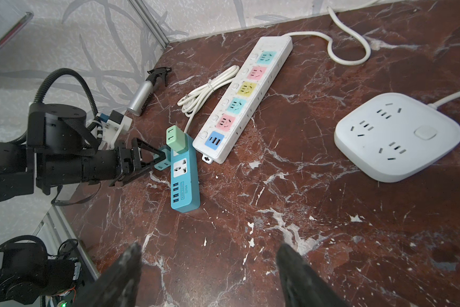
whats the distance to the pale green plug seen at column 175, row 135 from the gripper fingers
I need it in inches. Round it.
11 inches, roughly.
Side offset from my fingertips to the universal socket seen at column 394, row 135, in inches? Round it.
Best guess: 10 inches right.
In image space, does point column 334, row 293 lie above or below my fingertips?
Point column 334, row 293 appears below the fingertips in the image.
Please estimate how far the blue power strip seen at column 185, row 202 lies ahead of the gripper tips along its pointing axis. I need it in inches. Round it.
8 inches in the pointing direction.
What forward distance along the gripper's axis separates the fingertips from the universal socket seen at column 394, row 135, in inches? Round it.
Around 6 inches forward.
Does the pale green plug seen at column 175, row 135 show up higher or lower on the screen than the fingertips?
The pale green plug seen at column 175, row 135 is higher in the camera image.
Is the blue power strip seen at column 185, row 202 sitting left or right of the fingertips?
Hmm, left.
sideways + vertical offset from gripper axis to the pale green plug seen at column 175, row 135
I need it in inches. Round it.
Move 2 inches left and 2 inches down.
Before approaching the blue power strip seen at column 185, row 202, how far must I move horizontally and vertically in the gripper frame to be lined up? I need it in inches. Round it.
Shift 1 inch left and 6 inches down.
